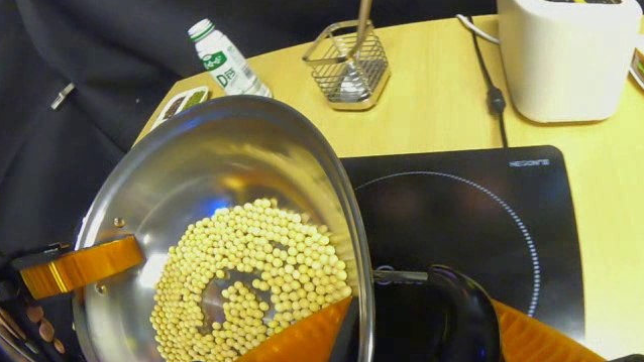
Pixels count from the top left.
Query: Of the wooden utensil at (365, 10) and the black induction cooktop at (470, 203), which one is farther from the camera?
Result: The wooden utensil sits farther back.
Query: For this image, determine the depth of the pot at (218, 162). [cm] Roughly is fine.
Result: It's 24 centimetres away.
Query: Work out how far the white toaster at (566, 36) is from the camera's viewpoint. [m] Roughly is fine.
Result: The camera is 0.19 metres from the white toaster at (566, 36).
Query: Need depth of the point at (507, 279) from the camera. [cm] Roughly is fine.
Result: Around 19 centimetres.
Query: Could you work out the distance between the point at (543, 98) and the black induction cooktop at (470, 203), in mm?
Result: roughly 153 millimetres
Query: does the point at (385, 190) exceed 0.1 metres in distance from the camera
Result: Yes.
